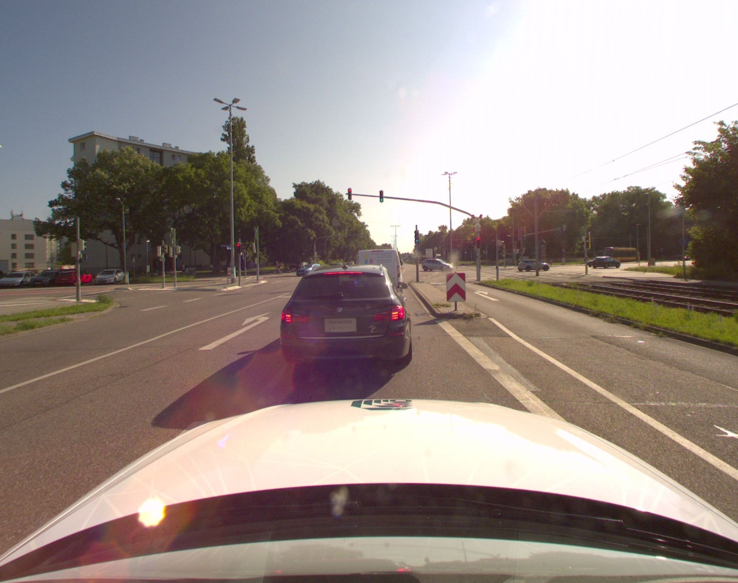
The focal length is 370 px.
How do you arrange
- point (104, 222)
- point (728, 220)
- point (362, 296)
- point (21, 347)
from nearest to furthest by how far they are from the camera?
point (362, 296), point (21, 347), point (728, 220), point (104, 222)

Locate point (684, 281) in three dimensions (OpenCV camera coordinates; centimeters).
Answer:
(1926, -63, 2232)

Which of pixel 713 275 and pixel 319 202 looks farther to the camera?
pixel 319 202

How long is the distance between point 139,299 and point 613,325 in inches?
821

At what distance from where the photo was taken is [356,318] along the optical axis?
15.8ft

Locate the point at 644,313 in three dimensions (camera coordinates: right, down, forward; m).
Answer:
(6.78, 0.52, 9.08)

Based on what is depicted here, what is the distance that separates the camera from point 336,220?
6543cm

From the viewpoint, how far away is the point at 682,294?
1636 centimetres

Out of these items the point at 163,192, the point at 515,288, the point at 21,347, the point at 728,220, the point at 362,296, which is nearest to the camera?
the point at 362,296

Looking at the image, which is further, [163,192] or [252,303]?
[163,192]

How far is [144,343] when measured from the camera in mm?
7804

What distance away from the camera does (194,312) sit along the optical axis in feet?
41.1

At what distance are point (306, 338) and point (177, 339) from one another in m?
4.73

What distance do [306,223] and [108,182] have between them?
88.6ft

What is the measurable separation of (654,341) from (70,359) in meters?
10.6

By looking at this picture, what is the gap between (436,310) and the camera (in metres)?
10.2

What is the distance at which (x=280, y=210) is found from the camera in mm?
55895

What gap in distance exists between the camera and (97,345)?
309 inches

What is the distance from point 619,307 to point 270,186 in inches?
2259

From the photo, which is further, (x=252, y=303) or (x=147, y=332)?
(x=252, y=303)

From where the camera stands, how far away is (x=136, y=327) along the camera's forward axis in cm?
968

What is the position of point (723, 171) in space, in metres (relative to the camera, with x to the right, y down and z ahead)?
(23.34, -7.83, 23.33)

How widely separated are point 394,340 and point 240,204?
46.5 metres
